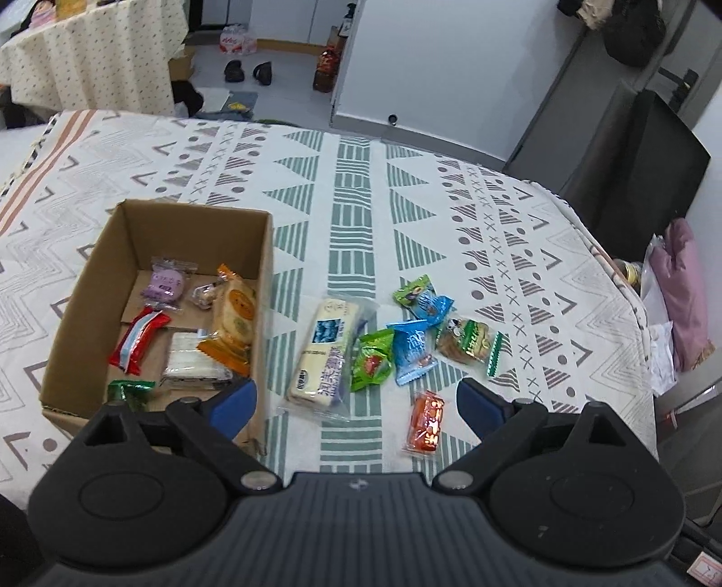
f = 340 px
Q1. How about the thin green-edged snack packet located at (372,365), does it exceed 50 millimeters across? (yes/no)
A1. no

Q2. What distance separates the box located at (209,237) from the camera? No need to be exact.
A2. 283 millimeters

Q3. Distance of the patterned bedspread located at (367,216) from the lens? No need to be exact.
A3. 437 millimeters

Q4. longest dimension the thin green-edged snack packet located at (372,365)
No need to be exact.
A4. 48 millimeters

